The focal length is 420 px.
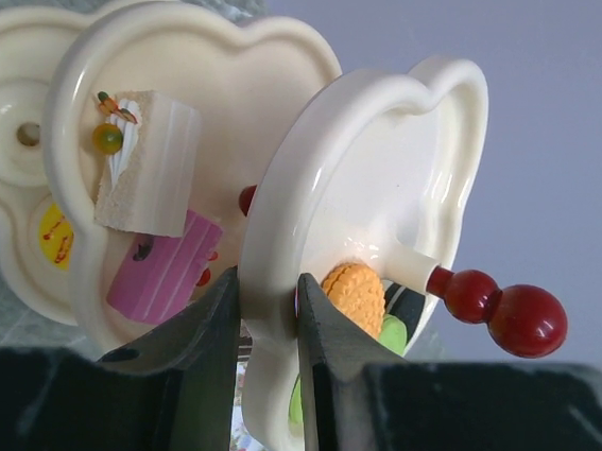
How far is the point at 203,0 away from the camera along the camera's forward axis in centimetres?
38.5

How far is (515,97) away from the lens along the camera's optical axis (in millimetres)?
384

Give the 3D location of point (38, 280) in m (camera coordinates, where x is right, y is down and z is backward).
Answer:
(-0.207, 0.044, -0.319)

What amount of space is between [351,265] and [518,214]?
15.40 inches

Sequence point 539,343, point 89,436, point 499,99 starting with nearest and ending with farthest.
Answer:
point 89,436 → point 539,343 → point 499,99

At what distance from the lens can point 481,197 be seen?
19.94 inches

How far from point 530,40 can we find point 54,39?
0.362 meters

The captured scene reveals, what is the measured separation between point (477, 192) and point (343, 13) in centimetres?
25.8

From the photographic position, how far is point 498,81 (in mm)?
381

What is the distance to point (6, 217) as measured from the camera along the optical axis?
295 millimetres

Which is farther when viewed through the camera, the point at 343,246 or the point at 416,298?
the point at 416,298

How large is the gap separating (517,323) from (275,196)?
0.365ft

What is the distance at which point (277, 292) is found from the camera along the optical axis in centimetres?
12.8

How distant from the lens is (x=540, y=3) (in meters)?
0.316

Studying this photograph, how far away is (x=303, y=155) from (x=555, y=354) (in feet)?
2.468

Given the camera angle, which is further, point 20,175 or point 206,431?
point 20,175

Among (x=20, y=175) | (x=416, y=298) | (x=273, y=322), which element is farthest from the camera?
(x=20, y=175)

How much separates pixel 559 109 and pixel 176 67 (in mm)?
338

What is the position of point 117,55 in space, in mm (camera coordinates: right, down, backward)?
(-77, -71, -171)

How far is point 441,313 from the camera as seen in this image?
81.8cm

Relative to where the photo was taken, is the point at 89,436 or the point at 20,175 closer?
the point at 89,436

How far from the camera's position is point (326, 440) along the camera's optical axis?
0.060m

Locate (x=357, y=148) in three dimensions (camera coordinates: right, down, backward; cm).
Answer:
(2.3, -3.2, -17.1)
